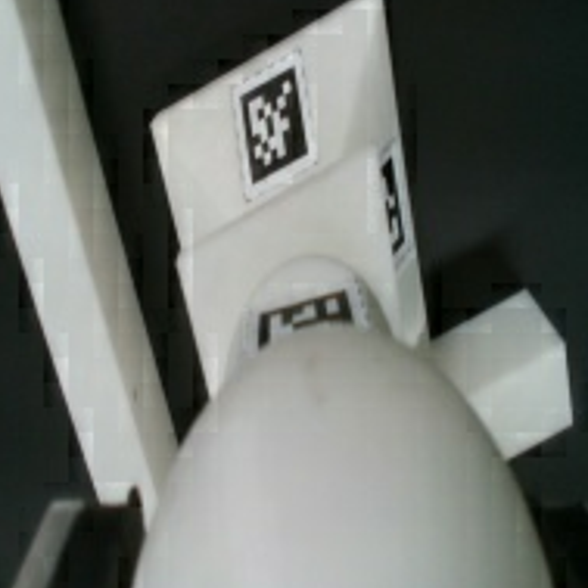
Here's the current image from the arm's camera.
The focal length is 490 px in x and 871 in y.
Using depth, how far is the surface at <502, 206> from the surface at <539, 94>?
~1.1 in
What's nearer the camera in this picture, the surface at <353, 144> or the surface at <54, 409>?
The surface at <353, 144>
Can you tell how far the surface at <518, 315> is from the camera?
~7.8 in
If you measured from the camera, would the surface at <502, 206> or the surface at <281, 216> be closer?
The surface at <281, 216>
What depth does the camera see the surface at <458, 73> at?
~7.4 in
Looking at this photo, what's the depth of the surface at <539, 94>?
~7.5 in
